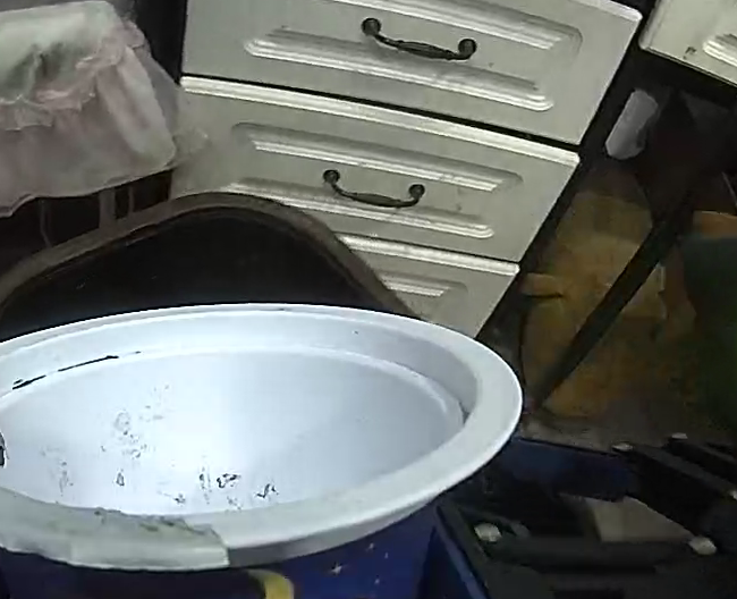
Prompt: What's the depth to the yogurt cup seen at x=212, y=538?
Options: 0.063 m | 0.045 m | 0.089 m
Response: 0.063 m

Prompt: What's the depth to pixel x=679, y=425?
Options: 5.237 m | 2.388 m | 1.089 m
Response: 1.089 m

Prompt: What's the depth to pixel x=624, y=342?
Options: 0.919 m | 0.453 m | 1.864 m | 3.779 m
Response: 0.919 m

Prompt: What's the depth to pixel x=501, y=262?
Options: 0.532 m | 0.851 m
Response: 0.851 m

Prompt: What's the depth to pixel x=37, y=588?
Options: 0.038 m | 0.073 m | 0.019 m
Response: 0.073 m

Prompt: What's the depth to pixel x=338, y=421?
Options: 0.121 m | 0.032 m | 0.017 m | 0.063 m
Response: 0.121 m

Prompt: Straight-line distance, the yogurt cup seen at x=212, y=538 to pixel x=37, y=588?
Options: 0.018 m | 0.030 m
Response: 0.030 m

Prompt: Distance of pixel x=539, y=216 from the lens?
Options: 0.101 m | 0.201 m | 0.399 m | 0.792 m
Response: 0.792 m

